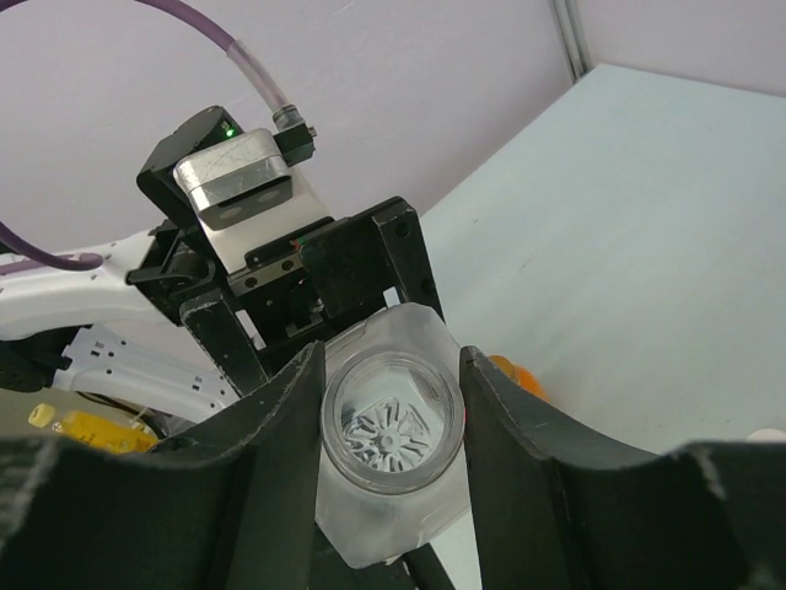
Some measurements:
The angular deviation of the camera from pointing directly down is 50°.
